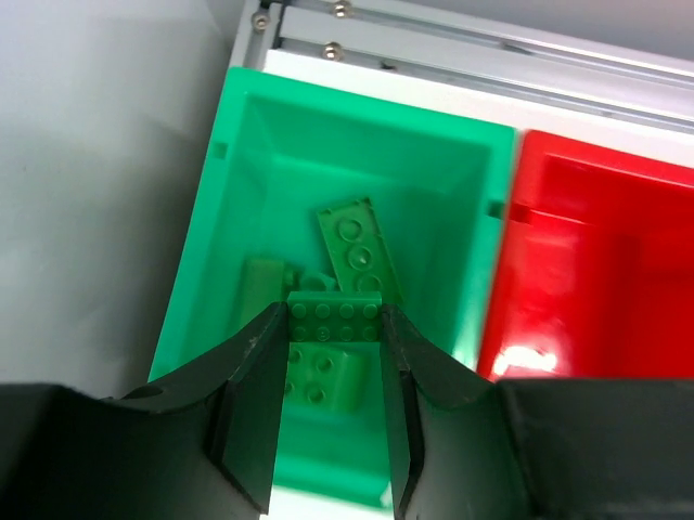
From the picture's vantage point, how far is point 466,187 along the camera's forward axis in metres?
0.19

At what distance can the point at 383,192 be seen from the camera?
0.24 metres

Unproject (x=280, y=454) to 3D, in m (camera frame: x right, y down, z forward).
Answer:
(-0.032, 0.087, 0.194)

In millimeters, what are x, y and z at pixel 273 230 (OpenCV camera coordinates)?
(-42, -20, 236)

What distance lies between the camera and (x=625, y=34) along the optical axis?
261mm

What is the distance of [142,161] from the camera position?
270 millimetres

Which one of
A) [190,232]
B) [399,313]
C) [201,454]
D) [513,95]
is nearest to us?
[201,454]

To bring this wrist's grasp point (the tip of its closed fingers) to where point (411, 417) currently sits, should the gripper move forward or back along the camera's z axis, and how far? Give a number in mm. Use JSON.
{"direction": "back", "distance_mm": 83}

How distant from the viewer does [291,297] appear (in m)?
0.14

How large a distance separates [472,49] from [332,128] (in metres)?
0.14

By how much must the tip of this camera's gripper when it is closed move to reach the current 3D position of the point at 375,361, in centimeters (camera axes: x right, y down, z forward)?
(2.0, 3.4, 7.5)

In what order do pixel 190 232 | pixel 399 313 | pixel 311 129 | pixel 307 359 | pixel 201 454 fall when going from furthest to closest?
pixel 307 359 → pixel 311 129 → pixel 190 232 → pixel 399 313 → pixel 201 454

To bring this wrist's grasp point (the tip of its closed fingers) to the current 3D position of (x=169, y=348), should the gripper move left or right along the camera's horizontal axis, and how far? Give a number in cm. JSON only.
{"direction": "left", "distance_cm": 6.3}

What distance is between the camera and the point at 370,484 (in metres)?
0.19

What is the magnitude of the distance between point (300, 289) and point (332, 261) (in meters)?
0.02

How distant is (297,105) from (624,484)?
16.7 centimetres

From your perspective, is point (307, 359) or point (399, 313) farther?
point (307, 359)

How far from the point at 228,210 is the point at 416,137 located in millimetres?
84

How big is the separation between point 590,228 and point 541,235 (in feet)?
0.10

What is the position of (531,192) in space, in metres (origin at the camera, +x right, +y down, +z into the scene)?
(0.071, -0.029, 0.165)

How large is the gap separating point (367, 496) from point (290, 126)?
0.570 feet

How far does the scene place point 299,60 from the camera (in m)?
0.25

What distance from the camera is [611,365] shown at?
234mm

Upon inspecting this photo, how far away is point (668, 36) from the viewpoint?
256 millimetres

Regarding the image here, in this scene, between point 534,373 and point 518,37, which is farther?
point 518,37

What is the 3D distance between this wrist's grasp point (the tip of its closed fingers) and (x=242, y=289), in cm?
7.5

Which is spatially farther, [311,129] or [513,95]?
[513,95]
